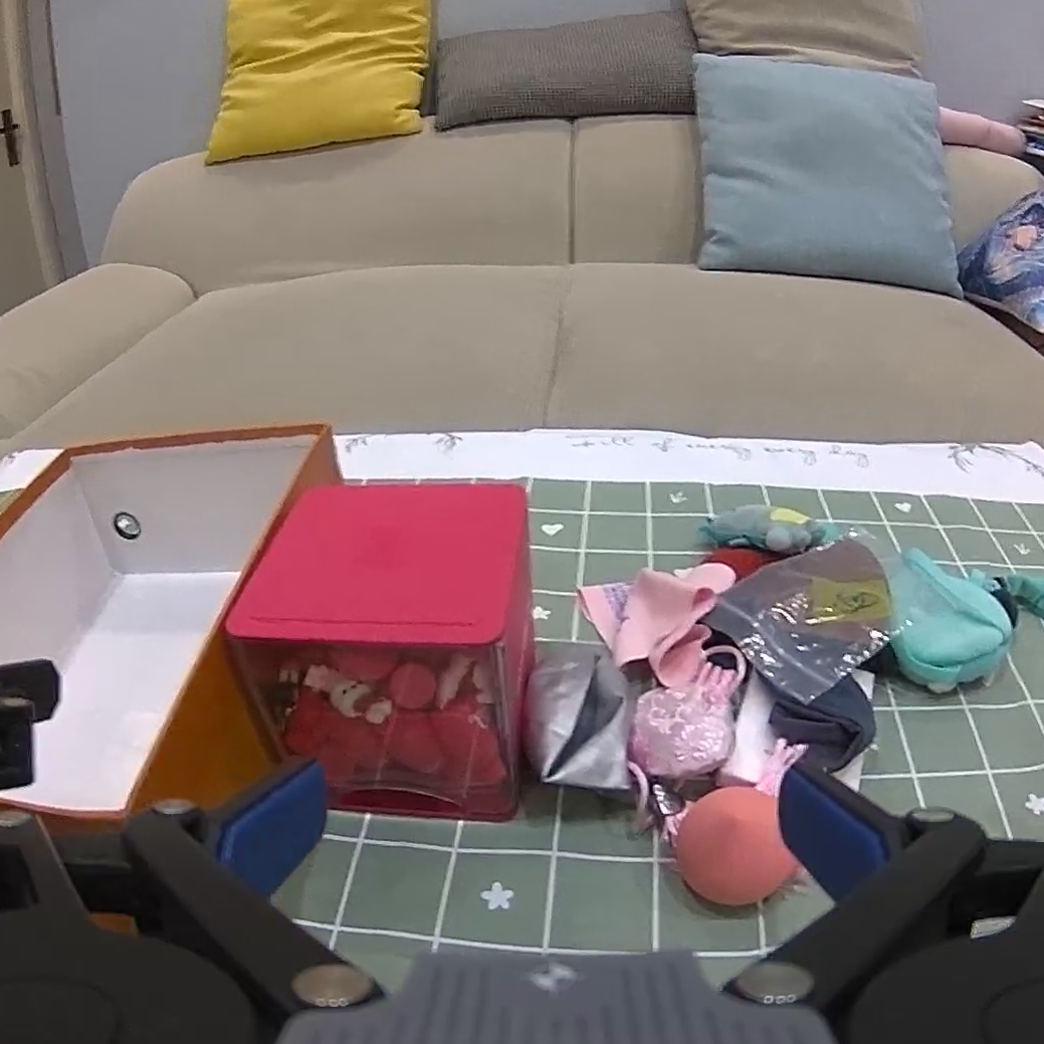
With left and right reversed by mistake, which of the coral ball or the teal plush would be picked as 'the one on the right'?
the coral ball

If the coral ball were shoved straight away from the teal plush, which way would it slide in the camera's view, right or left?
left

